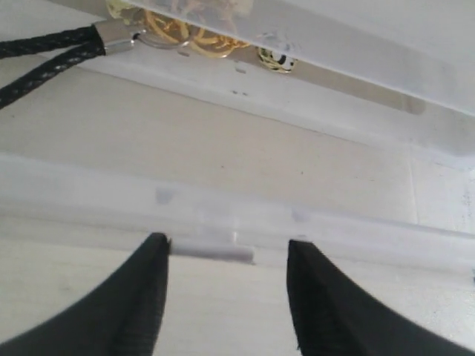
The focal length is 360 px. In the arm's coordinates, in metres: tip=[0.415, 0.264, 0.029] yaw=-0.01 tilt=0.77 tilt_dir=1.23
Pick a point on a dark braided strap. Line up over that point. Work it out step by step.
Dark braided strap: pixel (58, 65)
Spot straight below the gripper: (203, 268)
Error right in the picture ≈ -0.069 m
Error up in the picture ≈ 0.079 m
Picture right, in the arm's axes = (cos(yaw), sin(yaw)) = (cos(-0.01), sin(-0.01)) = (1.000, -0.010)
Picture up, in the arm's axes = (-sin(yaw), cos(yaw)) = (0.010, 1.000)
Move = error right * picture right + error up * picture up = -0.069 * (1.000, -0.010) + 0.079 * (0.010, 1.000) = (-0.068, 0.080) m
Target = tip + move = (0.415, 0.264) + (-0.068, 0.080) = (0.347, 0.344) m
Length of the move = sqrt((-0.068)^2 + 0.080^2) = 0.105 m
Lined up already (within 0.02 m)? 0.105 >= 0.02, so no
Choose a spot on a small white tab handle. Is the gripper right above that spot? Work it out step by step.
Small white tab handle: pixel (211, 253)
Spot straight below the gripper: (203, 268)
Error right in the picture ≈ 0.004 m
Error up in the picture ≈ 0.006 m
Picture right, in the arm's axes = (cos(yaw), sin(yaw)) = (cos(-0.01), sin(-0.01)) = (1.000, -0.010)
Picture up, in the arm's axes = (-sin(yaw), cos(yaw)) = (0.010, 1.000)
Move = error right * picture right + error up * picture up = 0.004 * (1.000, -0.010) + 0.006 * (0.010, 1.000) = (0.004, 0.006) m
Target = tip + move = (0.415, 0.264) + (0.004, 0.006) = (0.419, 0.270) m
Length of the move = sqrt(0.004^2 + 0.006^2) = 0.007 m
Lined up (within 0.02 m)? 0.007 < 0.02, so yes
